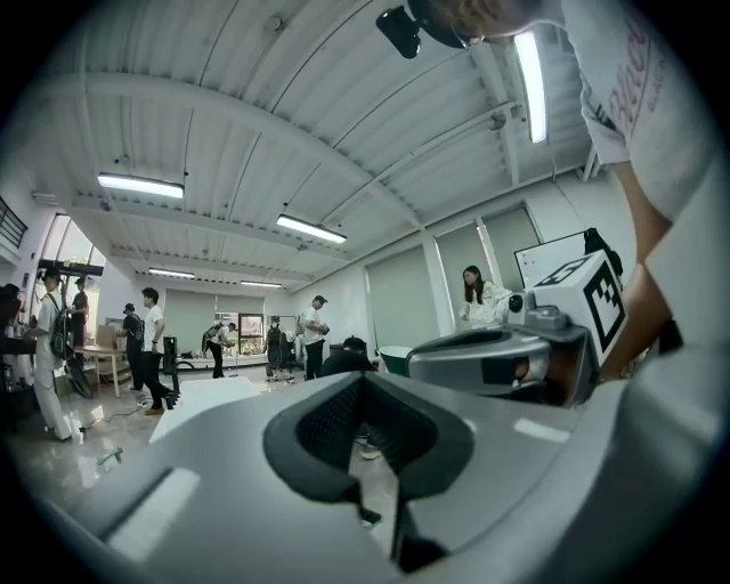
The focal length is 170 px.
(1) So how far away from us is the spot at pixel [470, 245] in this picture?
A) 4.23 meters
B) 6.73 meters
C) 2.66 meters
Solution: C) 2.66 meters
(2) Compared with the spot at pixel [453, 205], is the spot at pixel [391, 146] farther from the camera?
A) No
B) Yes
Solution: A) No
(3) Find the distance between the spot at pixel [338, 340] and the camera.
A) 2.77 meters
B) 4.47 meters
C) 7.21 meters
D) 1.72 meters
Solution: B) 4.47 meters
